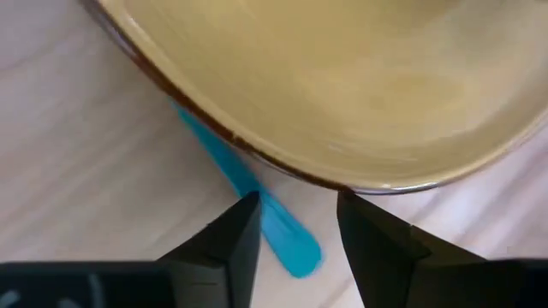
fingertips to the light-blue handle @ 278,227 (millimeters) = 15
